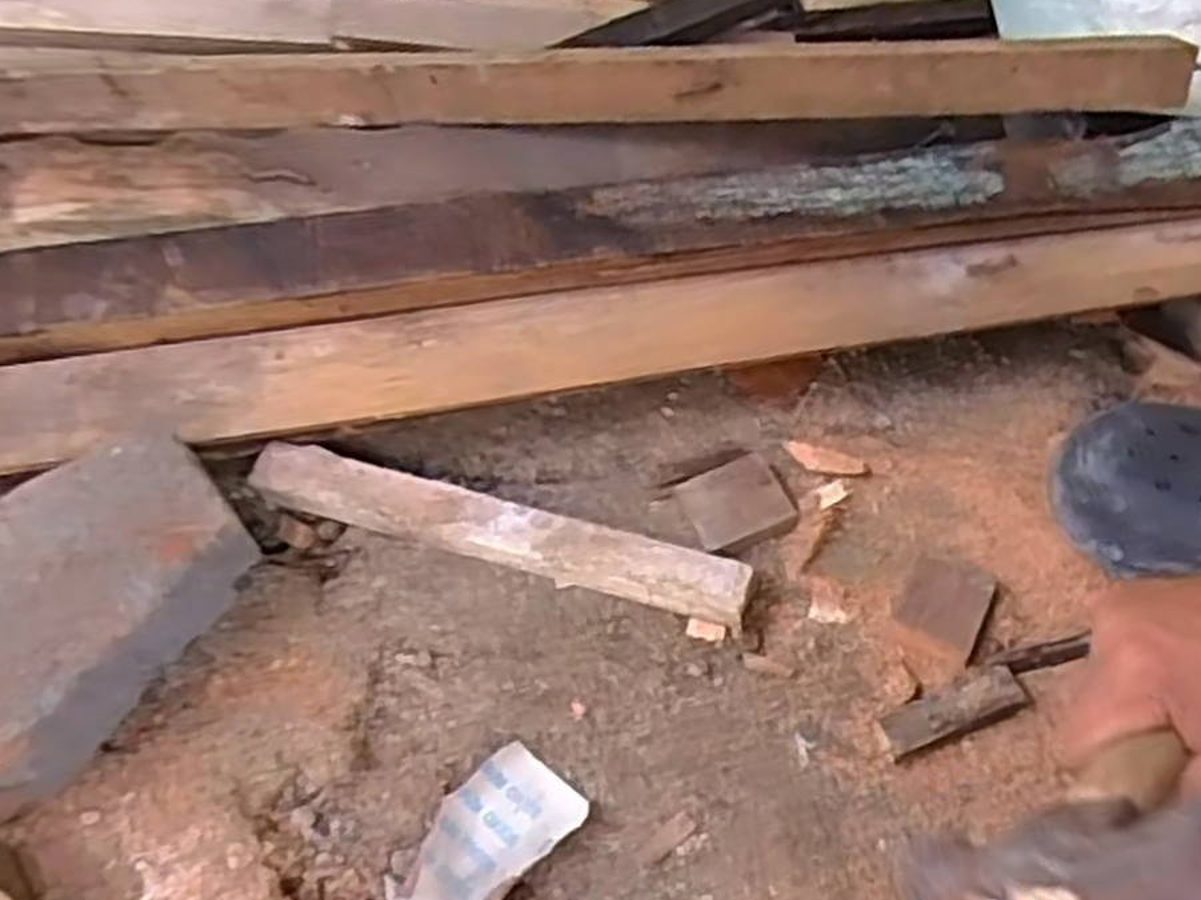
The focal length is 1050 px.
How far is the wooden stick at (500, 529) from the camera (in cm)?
62.6
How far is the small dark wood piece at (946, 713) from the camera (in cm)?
57.9
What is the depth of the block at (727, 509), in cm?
64.7
